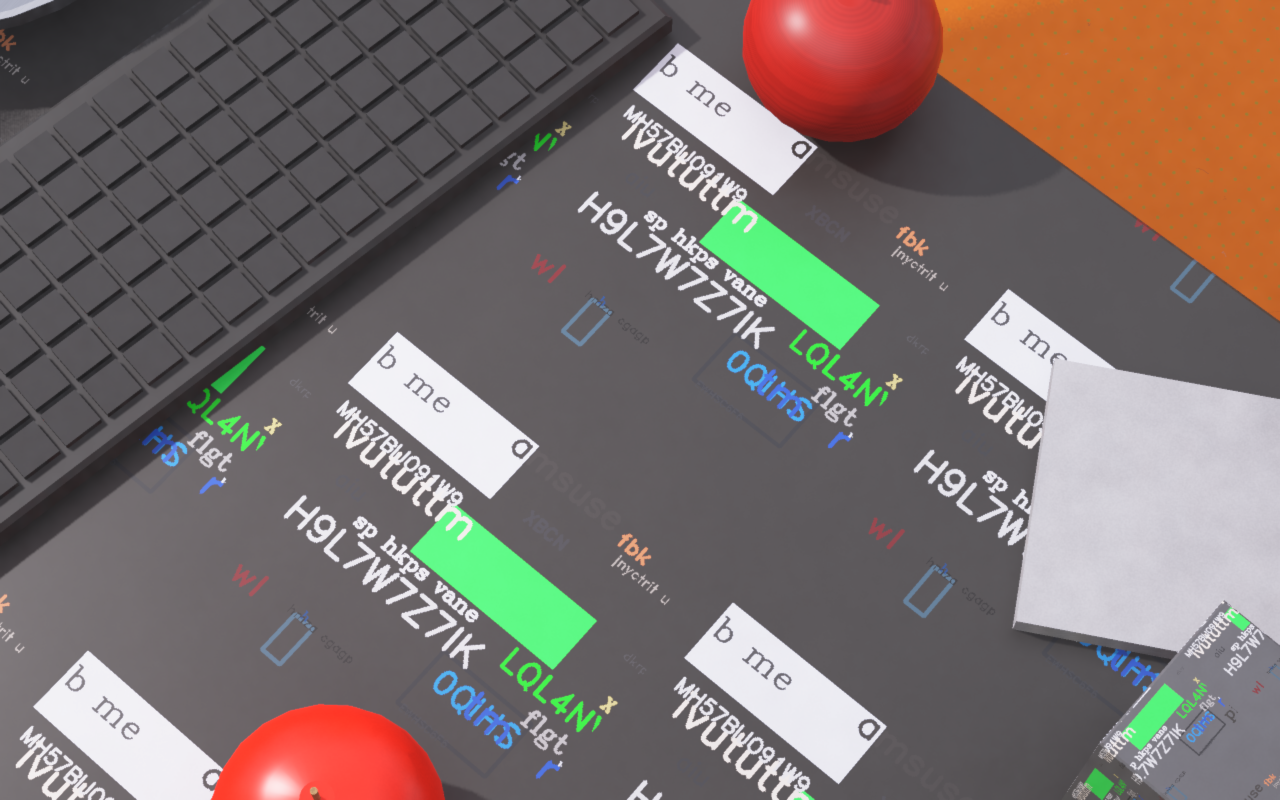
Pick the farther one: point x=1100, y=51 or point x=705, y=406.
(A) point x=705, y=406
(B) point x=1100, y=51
B
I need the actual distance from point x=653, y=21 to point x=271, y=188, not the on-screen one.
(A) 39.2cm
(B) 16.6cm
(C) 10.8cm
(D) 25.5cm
B
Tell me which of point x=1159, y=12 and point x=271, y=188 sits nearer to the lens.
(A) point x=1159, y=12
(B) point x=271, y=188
B
